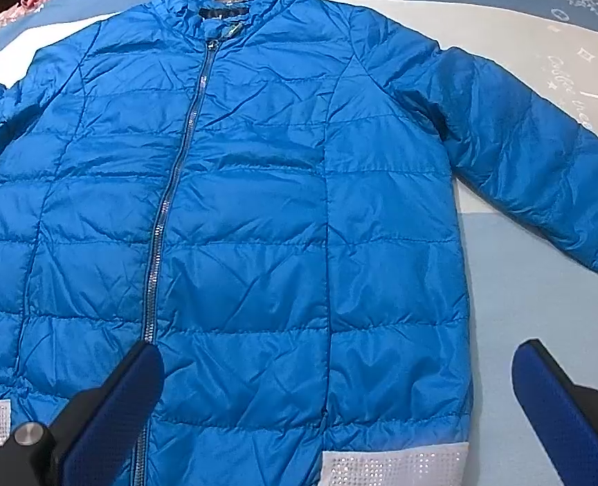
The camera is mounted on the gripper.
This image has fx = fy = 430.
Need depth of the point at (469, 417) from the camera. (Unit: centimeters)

Approximately 24.4 centimeters

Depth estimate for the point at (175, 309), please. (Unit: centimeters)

Approximately 29.2 centimeters

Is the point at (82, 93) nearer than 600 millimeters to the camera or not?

Yes

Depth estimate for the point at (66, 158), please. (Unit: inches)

Approximately 14.3 inches

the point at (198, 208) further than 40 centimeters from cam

No

